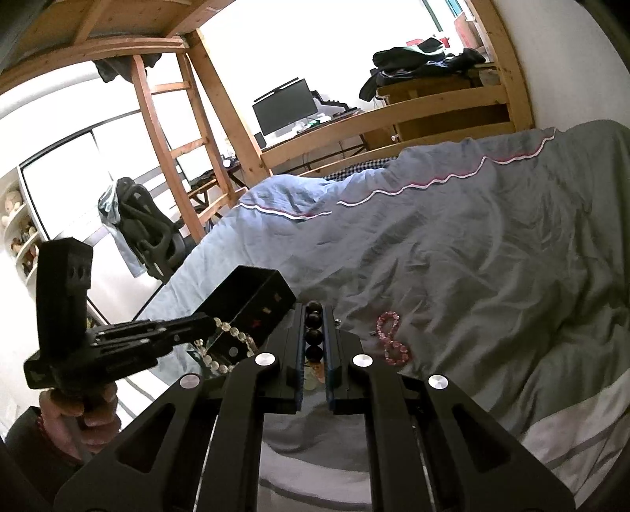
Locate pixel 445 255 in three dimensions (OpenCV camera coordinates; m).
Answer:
(0.172, 0.001, 0.287)

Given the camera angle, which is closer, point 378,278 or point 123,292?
point 378,278

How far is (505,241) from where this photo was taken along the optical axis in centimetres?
23.2

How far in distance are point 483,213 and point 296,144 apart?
730 mm

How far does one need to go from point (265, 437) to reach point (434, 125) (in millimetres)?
991

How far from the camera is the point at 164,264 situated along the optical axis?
140.7 centimetres

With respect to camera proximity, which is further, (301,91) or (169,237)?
(301,91)

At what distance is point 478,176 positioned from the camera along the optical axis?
38.7 centimetres

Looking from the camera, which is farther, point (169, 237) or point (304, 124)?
point (304, 124)

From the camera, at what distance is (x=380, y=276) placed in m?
0.327

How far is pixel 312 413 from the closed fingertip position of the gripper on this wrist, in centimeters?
16.1

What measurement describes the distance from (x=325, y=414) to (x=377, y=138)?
71.46 inches

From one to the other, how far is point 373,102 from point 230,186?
1.410 meters

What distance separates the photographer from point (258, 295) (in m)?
0.344

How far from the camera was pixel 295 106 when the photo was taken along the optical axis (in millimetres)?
1698

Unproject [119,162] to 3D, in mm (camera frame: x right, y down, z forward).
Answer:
(-1955, -924, 1715)

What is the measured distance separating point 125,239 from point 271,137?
1.406 meters

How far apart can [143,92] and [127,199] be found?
2.935ft

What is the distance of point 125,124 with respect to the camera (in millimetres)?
1725

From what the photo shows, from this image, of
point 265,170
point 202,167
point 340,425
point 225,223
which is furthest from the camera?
point 202,167

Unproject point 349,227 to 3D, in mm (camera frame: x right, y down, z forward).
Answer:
(69, -55, 487)

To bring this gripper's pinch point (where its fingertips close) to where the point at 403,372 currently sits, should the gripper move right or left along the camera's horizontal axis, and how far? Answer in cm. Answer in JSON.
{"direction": "right", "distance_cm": 9.1}

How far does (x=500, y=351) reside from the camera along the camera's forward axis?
0.172 meters

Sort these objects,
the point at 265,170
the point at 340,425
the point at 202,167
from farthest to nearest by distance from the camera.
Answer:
the point at 202,167 > the point at 265,170 > the point at 340,425

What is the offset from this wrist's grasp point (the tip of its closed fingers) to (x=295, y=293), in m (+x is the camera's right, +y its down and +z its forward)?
(-0.034, 0.028, 0.274)

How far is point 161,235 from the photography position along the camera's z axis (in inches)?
54.01

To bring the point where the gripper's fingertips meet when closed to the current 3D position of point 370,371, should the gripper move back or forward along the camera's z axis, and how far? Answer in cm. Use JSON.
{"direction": "back", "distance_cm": 5.9}
